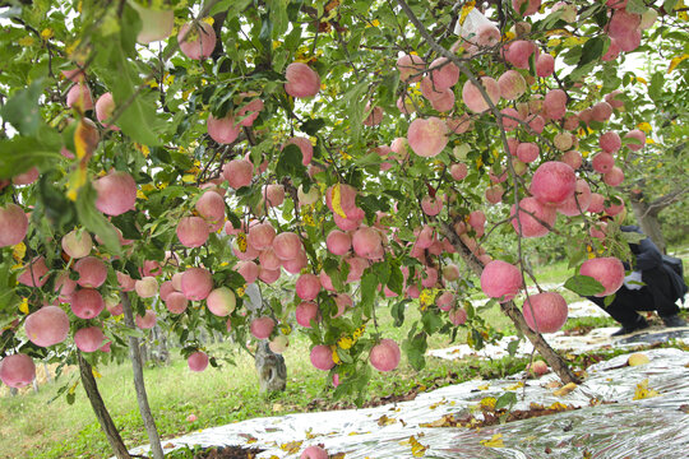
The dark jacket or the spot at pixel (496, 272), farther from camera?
the dark jacket
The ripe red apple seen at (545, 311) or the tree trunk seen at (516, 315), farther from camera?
the tree trunk
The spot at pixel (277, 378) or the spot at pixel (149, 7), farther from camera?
the spot at pixel (277, 378)
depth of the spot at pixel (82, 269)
1.23 metres
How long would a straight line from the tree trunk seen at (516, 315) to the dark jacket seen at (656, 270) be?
2.06 metres
